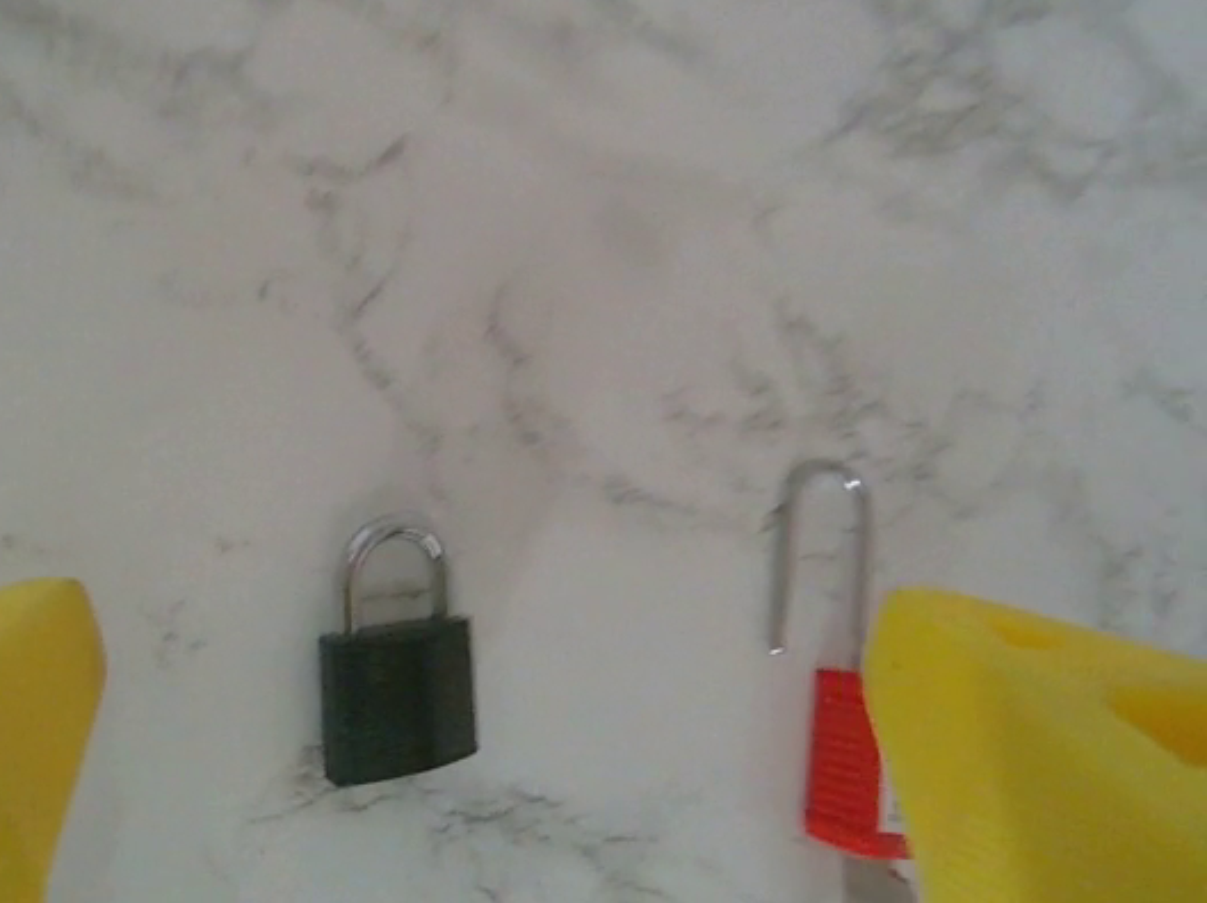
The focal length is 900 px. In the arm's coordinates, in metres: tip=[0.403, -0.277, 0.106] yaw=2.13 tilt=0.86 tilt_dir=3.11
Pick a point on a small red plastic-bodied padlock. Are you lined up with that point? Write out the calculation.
Small red plastic-bodied padlock: at (854, 819)
Going straight down, the gripper lands at: (223, 571)
Gap right in the image ≈ 0.166 m
Gap up in the image ≈ -0.068 m
Image right, in the arm's axes = (cos(yaw), sin(yaw)) = (cos(2.13), sin(2.13)) = (-0.531, 0.848)
Image up, in the arm's axes = (-sin(yaw), cos(yaw)) = (-0.848, -0.531)
Move = gap right * image right + gap up * image up = 0.166 * (-0.531, 0.848) + (-0.068) * (-0.848, -0.531) = (-0.030, 0.177) m
Goal = tip + move = (0.403, -0.277) + (-0.030, 0.177) = (0.373, -0.100) m
Distance to move = sqrt((-0.030)^2 + 0.177^2) = 0.180 m
Lined up (within 0.02 m)? 0.180 >= 0.02, so no
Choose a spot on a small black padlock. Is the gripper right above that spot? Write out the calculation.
Small black padlock: at (398, 705)
Going straight down, the gripper lands at: (223, 571)
Gap right in the image ≈ 0.033 m
Gap up in the image ≈ -0.025 m
Image right, in the arm's axes = (cos(yaw), sin(yaw)) = (cos(2.13), sin(2.13)) = (-0.531, 0.848)
Image up, in the arm's axes = (-sin(yaw), cos(yaw)) = (-0.848, -0.531)
Move = gap right * image right + gap up * image up = 0.033 * (-0.531, 0.848) + (-0.025) * (-0.848, -0.531) = (0.004, 0.041) m
Goal = tip + move = (0.403, -0.277) + (0.004, 0.041) = (0.407, -0.236) m
Distance to move = sqrt(0.004^2 + 0.041^2) = 0.041 m
Lined up (within 0.02 m)? 0.041 >= 0.02, so no
